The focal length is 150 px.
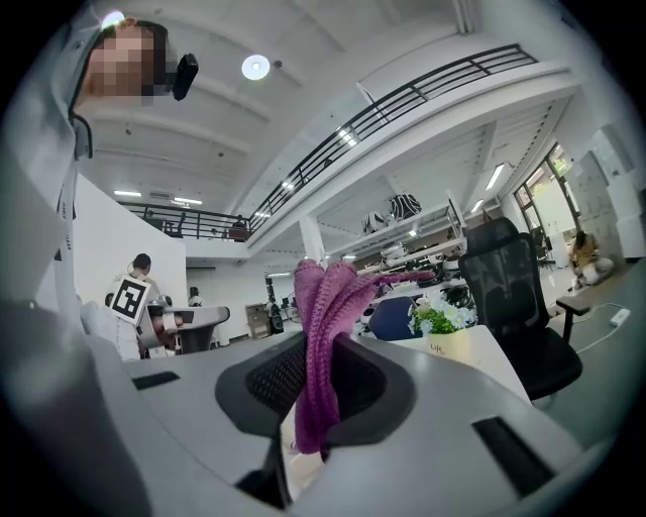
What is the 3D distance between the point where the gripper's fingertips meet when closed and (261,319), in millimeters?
5701

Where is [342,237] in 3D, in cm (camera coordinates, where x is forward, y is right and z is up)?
(449.8, 62.1, 55.5)

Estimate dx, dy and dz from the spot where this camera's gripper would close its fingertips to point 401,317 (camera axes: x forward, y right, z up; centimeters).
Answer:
(93.5, 61.3, -41.6)

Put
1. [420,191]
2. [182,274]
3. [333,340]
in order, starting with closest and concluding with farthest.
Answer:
[333,340], [182,274], [420,191]

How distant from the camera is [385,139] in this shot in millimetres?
1579

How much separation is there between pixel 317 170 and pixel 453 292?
122.01 inches

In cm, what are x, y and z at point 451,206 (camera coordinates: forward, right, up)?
(128.5, 137.8, 53.0)

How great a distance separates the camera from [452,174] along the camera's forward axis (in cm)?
230.2

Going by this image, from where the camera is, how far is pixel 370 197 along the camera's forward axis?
9.466 ft

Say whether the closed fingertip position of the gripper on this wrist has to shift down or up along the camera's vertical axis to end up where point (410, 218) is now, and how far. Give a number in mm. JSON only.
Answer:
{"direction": "up", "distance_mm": 493}

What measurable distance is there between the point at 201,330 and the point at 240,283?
17.522 feet

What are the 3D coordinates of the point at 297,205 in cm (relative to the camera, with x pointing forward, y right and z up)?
(272.2, -45.7, 94.4)

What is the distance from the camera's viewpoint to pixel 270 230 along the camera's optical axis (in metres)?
3.390

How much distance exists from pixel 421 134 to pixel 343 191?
4.207ft

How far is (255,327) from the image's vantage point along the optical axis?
15.430 feet

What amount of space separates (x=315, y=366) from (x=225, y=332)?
506.1 cm

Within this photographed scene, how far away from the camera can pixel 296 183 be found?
10.554 feet

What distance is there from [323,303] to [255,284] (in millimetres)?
5699

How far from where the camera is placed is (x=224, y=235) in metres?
4.154

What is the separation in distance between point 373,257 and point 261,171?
5.604m

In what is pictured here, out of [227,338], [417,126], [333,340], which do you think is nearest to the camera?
[333,340]

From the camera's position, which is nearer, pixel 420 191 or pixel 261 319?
pixel 420 191

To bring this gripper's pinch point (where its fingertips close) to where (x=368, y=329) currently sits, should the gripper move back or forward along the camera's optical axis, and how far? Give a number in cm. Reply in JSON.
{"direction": "forward", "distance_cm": 179.0}

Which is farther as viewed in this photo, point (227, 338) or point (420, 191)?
point (227, 338)

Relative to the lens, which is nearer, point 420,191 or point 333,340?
point 333,340

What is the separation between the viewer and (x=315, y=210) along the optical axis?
2.537 metres

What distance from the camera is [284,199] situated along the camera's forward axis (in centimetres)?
350.6
